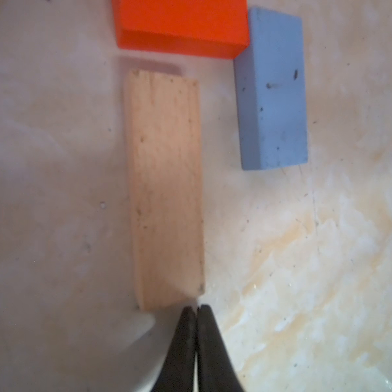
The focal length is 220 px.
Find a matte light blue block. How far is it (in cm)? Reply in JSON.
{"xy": [271, 92], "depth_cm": 9.2}
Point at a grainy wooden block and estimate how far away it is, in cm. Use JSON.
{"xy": [166, 189], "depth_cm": 7.6}
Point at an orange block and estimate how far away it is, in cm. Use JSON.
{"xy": [180, 27], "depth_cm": 7.5}
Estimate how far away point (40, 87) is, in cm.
7.0
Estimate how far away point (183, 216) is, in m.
0.079
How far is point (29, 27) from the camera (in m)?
0.068
